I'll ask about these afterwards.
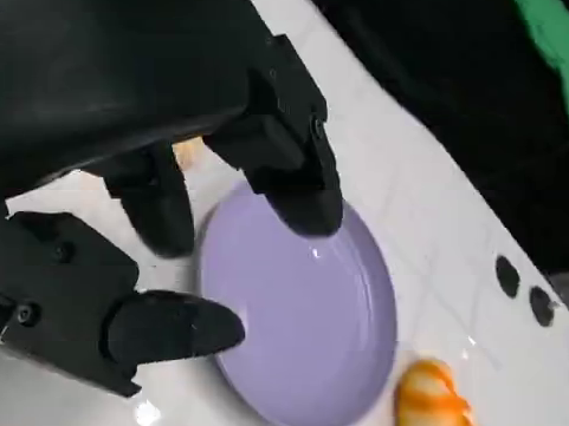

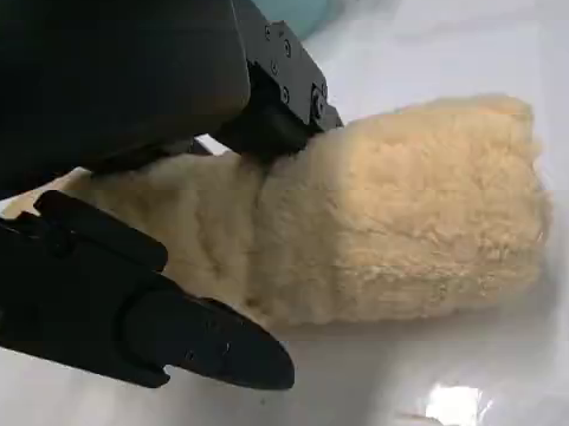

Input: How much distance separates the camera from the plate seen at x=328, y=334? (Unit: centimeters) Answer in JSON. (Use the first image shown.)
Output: {"value_cm": 37.1}
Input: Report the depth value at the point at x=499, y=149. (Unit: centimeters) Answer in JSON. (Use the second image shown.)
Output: {"value_cm": 11.6}
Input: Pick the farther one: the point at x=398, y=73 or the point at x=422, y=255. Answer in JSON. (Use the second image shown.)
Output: {"value": "point at x=398, y=73"}
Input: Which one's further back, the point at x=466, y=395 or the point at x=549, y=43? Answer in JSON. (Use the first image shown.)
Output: {"value": "point at x=549, y=43"}
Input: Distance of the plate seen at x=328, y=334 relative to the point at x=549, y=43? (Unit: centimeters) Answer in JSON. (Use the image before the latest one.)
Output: {"value_cm": 64.8}
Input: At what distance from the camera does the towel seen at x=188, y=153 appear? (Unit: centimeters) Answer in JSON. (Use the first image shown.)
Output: {"value_cm": 34.5}
